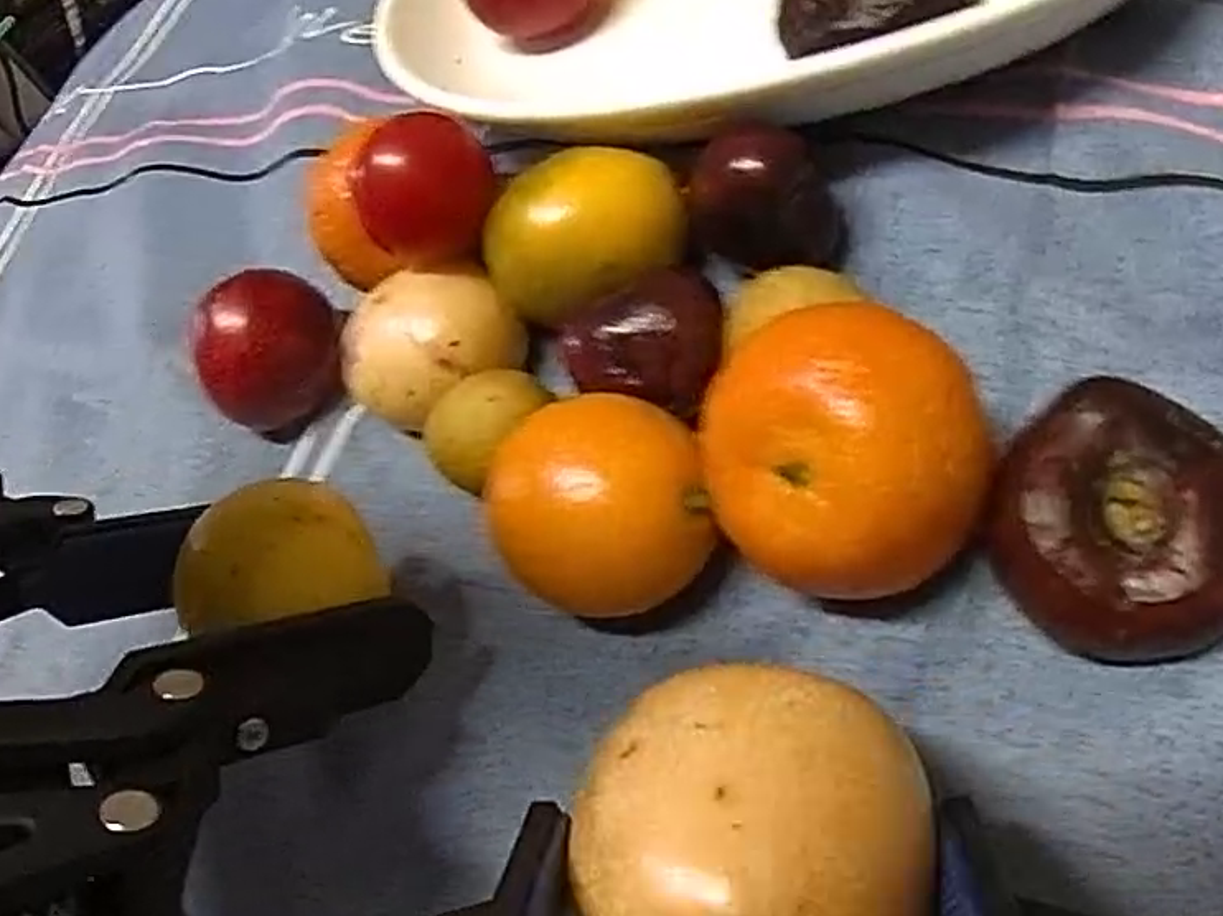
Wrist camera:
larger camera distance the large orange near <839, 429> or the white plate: The white plate
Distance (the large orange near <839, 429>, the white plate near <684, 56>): 6 inches
